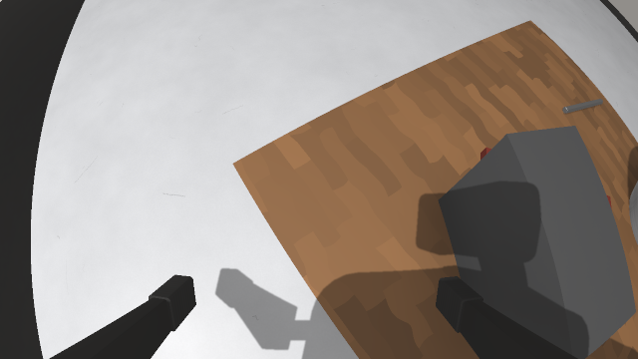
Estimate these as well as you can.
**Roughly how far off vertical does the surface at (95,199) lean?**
approximately 90 degrees

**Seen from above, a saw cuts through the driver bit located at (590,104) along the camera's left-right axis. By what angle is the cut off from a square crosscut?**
approximately 70 degrees

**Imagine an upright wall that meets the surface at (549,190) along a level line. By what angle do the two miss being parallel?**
approximately 90 degrees

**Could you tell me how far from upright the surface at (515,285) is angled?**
approximately 0 degrees

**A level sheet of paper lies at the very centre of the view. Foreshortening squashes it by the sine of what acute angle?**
approximately 66 degrees

